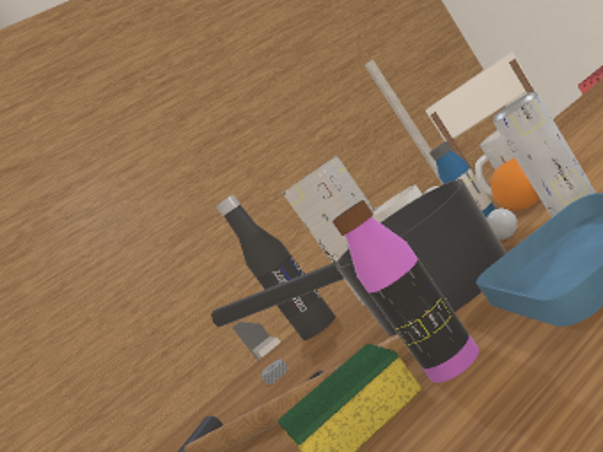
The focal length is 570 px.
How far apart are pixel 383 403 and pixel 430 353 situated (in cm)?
5.3

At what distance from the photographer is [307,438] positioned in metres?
0.419

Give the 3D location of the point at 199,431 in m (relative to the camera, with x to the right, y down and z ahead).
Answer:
(-0.114, 0.237, 0.670)

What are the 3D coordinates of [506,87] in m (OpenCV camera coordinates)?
(0.831, -0.564, 2.213)

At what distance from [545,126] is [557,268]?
0.161 meters

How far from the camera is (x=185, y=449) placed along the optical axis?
0.643 meters

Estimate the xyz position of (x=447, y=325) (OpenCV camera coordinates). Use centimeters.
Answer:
(11.4, 7.7, 42.5)

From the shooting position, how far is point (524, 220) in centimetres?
66.2

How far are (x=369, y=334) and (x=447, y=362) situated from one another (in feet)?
0.794

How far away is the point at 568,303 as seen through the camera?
1.218 feet

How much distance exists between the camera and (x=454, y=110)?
2.313 meters

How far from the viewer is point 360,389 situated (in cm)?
43.0

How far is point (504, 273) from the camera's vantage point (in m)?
0.519

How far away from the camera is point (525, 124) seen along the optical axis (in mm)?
547

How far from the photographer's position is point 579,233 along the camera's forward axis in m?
0.506
